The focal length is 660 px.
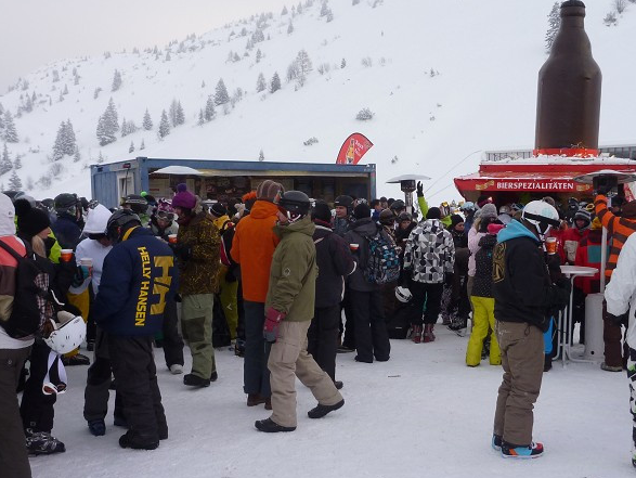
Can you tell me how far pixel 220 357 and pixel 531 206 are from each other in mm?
4519

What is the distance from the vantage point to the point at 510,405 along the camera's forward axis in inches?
175

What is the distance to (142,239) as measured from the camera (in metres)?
4.90

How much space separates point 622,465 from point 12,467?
3.82 meters

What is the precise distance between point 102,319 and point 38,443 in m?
1.00

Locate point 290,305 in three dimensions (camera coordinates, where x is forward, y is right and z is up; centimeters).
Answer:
(500, -20, -50)

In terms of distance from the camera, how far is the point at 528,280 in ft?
14.3

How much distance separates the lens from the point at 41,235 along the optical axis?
186 inches

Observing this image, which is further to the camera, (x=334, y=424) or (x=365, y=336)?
(x=365, y=336)

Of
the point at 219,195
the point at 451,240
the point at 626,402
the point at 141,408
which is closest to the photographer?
the point at 141,408

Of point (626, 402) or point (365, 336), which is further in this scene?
point (365, 336)

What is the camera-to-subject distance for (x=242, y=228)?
5.65m

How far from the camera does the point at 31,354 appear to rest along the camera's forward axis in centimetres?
477

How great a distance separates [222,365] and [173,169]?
24.6 feet

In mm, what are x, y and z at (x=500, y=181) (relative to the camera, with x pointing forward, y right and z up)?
(12792, 3575, 1128)

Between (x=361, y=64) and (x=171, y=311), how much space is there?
222 feet

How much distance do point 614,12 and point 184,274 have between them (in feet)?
215

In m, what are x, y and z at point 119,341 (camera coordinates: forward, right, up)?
(4.78, -1.40, -0.73)

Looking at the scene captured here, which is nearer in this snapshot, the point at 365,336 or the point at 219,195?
the point at 365,336

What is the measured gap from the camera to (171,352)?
7.01 metres

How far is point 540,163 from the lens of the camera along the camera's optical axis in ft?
42.3

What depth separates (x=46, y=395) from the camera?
4.85 meters

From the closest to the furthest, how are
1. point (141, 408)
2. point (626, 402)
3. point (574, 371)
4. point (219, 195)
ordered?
point (141, 408) → point (626, 402) → point (574, 371) → point (219, 195)
